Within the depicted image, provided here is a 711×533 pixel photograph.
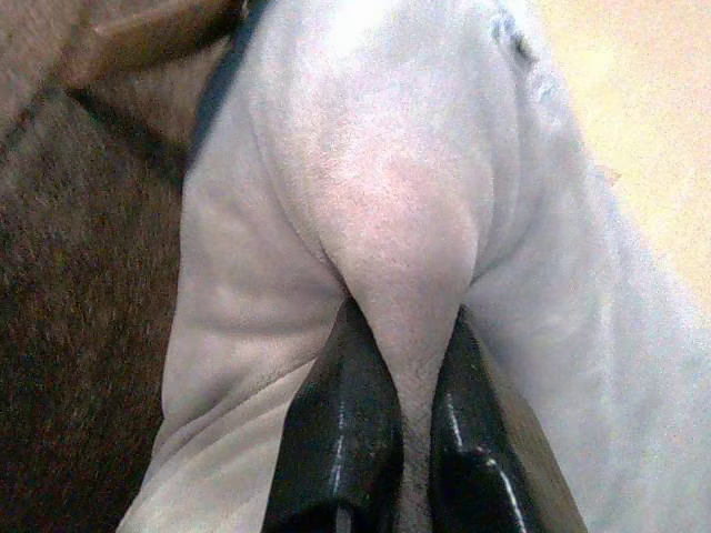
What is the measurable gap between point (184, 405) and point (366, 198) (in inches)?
3.20

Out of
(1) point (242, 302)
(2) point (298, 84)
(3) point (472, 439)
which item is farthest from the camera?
(1) point (242, 302)

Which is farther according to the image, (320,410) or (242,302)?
(242,302)

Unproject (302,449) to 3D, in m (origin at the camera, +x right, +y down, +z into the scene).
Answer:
(-0.008, 0.024, 0.060)

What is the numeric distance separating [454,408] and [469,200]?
3.5 cm

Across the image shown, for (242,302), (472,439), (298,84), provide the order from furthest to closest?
(242,302) → (298,84) → (472,439)

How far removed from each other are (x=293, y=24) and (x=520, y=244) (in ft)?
0.22

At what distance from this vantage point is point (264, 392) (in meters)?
0.10

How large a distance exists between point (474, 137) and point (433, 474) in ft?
0.19

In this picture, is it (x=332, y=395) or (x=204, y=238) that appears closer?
(x=332, y=395)

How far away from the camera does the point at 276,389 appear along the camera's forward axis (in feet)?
0.34

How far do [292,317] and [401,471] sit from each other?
4.6 centimetres

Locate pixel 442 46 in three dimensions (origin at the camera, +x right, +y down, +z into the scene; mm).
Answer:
(16, -43, 88)

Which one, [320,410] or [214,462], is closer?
[320,410]

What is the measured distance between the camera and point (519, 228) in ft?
0.33

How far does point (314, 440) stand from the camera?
0.196ft

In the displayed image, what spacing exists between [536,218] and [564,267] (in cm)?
1.6

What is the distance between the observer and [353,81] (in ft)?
0.26

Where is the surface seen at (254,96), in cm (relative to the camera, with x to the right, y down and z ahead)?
(-2.0, -3.4, 8.8)

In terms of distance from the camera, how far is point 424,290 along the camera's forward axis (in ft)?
0.22

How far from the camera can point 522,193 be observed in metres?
0.10

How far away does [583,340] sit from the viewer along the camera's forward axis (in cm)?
11.6

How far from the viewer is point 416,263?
6.7 centimetres
